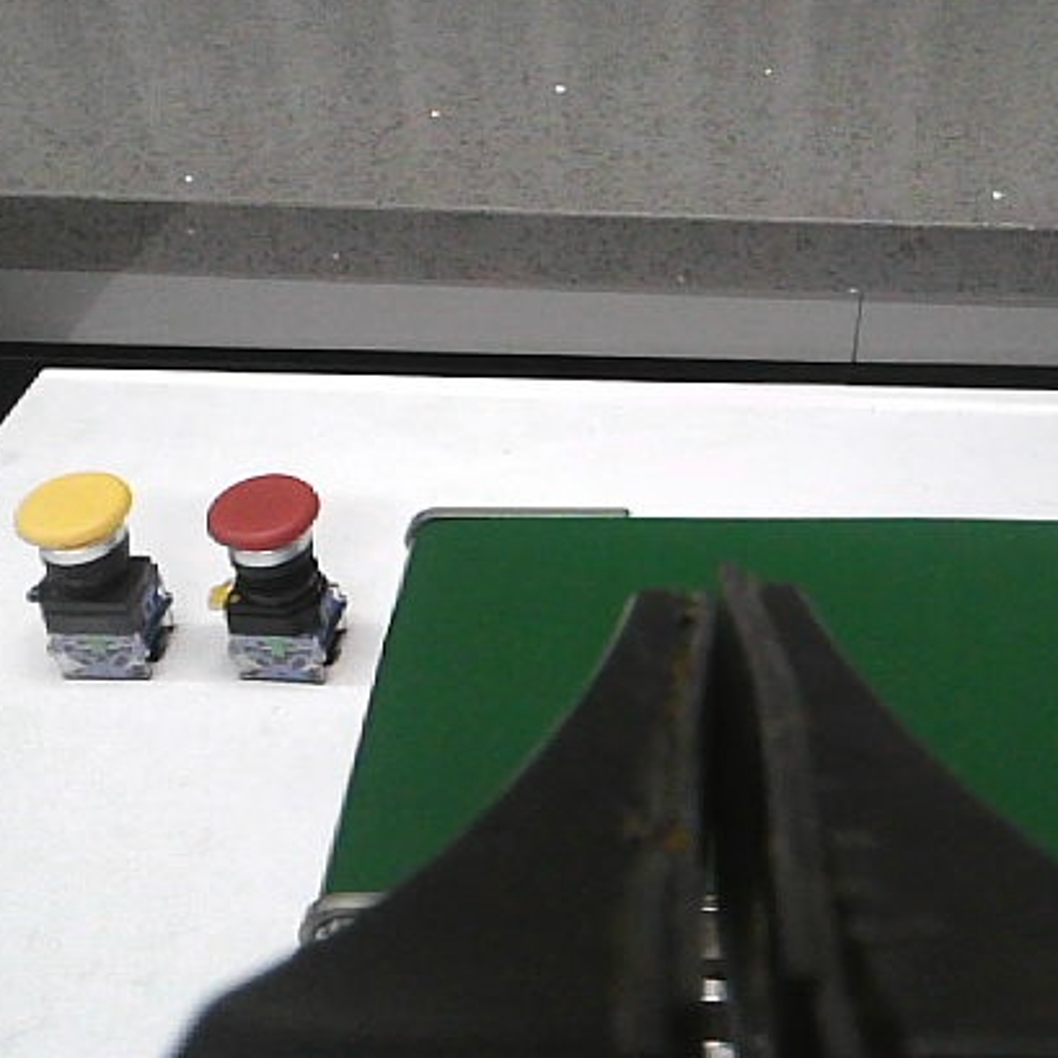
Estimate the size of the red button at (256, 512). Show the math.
Actual size ≈ 3.6 cm
Edges: (210, 512), (316, 512)
Size in pixels = 316 - 210 = 106 px
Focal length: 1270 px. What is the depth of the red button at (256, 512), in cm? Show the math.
Depth = focal length · actual size / size in pixels = 1270 · 3.6 / 106 = 43.1 cm
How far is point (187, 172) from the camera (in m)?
0.622
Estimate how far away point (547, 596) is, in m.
0.426
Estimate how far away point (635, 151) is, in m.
0.652
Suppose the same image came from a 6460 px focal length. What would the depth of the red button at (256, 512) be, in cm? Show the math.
Depth = focal length · actual size / size in pixels = 6460 · 3.6 / 106 = 219.4 cm
